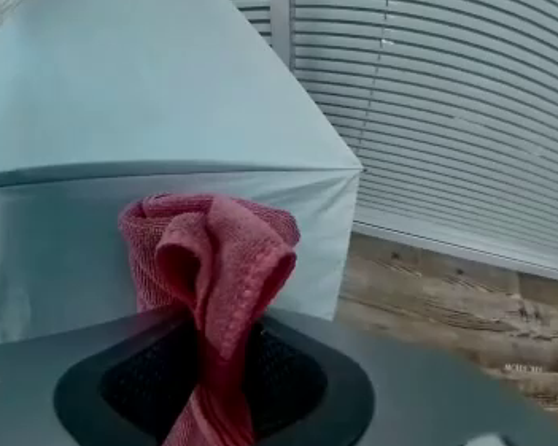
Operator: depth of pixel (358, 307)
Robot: 61.5 cm
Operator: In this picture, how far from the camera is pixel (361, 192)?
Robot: 64.5 cm
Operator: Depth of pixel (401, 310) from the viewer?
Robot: 60.9 cm
